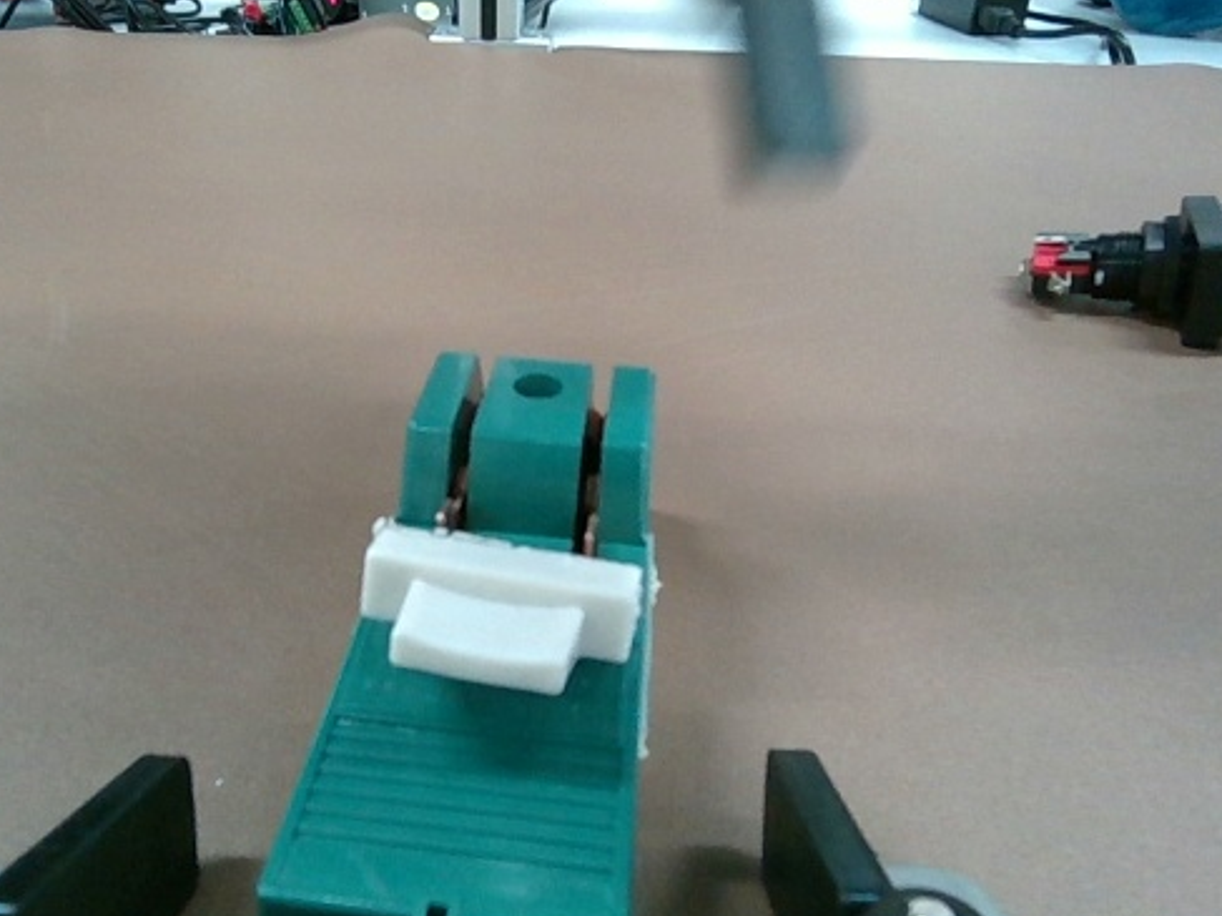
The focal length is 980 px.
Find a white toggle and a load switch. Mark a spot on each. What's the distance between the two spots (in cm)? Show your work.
White toggle: pixel (503, 613), depth ≈ 12.5 cm
Load switch: pixel (503, 729), depth ≈ 12.7 cm
Gap across the image ≈ 1.6 cm
Depth gap = 12.7 − 12.5 = 0.2 cm
Straight-line distance = √(gap across the image² + depth gap²) = √(1.6² + 0.2²) = 1.6 cm
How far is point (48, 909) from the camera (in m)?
0.11
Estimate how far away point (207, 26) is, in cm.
72.8
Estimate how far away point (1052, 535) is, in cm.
21.4
